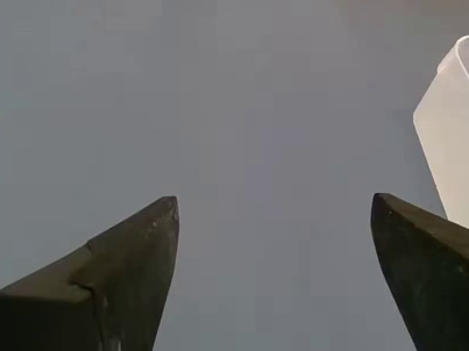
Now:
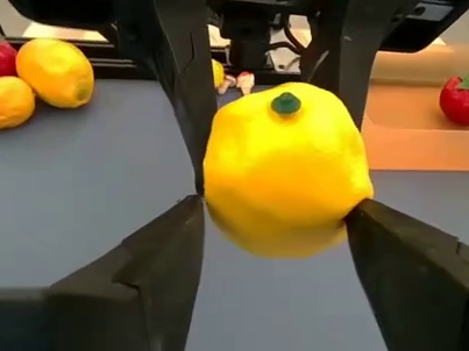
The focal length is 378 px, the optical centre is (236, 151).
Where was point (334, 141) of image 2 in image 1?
out of view
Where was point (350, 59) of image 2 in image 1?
moved
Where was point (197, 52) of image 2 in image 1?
moved
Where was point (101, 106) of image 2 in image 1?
out of view
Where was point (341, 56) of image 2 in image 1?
moved
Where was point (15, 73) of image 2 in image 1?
out of view
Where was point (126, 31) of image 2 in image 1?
moved
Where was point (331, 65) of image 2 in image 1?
moved
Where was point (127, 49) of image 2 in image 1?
moved
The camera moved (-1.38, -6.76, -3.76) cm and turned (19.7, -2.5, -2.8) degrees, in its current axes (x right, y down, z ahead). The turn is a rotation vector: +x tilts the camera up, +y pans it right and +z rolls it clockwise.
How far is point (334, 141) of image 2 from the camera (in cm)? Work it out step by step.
In image 1: out of view, so can't triangulate
Depth by eye ≈ 9.1 cm
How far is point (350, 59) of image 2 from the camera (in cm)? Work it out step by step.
In image 1: it moved, so can't triangulate
Depth by eye ≈ 13.0 cm
